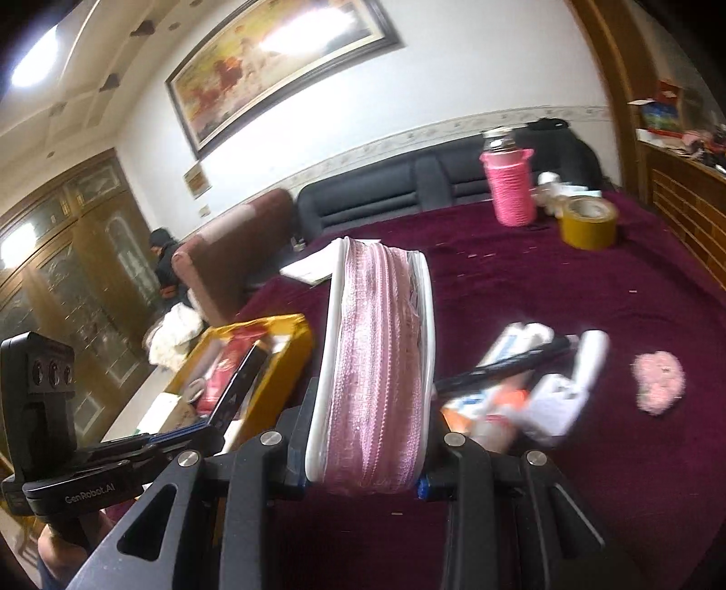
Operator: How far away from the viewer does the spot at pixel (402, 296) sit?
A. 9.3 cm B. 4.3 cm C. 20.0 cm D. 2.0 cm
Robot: A.
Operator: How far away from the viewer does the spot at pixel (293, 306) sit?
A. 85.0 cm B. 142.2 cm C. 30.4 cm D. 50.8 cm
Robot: D.
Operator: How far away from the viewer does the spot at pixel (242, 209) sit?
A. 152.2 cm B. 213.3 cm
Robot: A.
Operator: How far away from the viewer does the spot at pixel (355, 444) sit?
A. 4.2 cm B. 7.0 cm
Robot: B.
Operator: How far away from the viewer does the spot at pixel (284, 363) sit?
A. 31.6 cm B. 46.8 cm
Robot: A.
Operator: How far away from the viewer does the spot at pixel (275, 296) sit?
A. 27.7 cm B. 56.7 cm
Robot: B.
